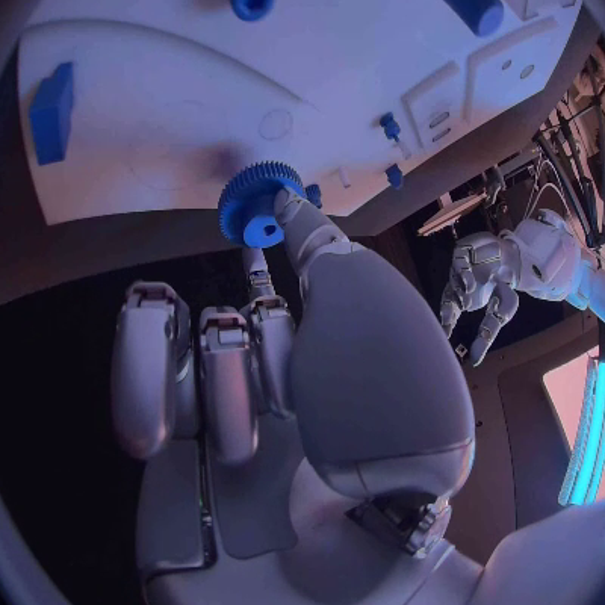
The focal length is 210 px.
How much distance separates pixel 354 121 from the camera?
0.132 metres

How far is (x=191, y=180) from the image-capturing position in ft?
0.395

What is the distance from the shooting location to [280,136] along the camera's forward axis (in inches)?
4.81

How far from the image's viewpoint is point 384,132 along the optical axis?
14.1cm

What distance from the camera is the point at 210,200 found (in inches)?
6.00

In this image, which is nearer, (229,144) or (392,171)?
(229,144)

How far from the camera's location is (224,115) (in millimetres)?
88

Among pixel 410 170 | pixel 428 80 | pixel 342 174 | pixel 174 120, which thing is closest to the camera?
pixel 174 120

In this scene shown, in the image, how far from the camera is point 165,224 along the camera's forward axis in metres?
0.152

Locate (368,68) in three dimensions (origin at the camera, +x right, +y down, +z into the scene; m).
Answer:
(0.038, -0.110, 0.084)

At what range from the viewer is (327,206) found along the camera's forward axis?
0.275m

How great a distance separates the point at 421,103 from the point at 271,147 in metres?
0.126

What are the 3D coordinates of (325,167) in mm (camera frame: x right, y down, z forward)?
(23, -106, 181)

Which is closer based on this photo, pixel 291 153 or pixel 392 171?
pixel 291 153

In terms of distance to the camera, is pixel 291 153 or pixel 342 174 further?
pixel 342 174

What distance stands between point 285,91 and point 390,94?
0.085 m

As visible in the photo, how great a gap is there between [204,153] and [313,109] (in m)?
0.074

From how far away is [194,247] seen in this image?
0.220m

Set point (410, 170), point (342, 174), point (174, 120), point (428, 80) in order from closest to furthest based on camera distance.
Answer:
point (174, 120), point (428, 80), point (342, 174), point (410, 170)

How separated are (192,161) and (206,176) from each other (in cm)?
1.9

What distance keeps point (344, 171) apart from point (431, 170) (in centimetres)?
23.1

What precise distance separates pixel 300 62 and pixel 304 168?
102 mm

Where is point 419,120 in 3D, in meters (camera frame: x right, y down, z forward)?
(0.107, -0.133, 0.137)
